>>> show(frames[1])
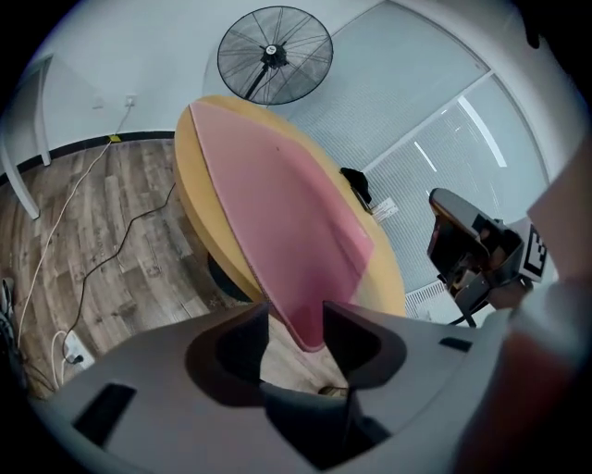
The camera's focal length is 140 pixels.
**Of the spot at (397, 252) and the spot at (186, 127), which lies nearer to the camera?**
the spot at (186, 127)

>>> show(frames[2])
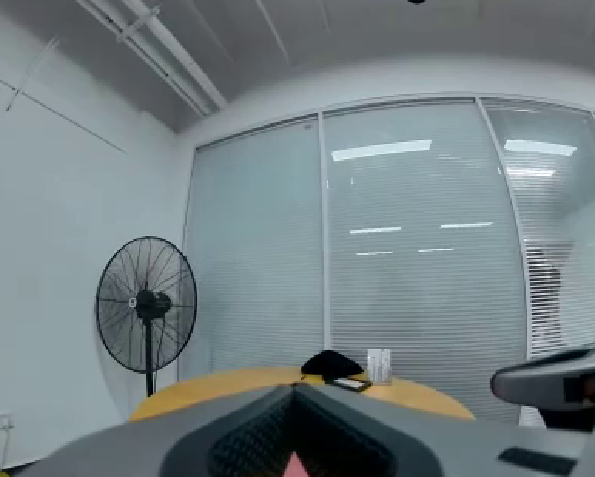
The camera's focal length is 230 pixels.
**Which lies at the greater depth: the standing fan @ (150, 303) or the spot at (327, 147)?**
the spot at (327, 147)

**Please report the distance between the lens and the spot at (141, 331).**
approximately 107.1 centimetres

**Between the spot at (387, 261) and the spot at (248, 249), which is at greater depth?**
the spot at (248, 249)

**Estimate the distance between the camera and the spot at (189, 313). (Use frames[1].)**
approximately 51.4 centimetres

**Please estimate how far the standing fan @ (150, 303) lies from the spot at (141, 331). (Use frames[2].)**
approximately 17.8 centimetres

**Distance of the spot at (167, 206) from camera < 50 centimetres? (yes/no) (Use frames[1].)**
no

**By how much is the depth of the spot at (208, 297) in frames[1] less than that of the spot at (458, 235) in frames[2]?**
46.7 centimetres

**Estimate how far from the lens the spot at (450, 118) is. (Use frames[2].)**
approximately 126.0 centimetres

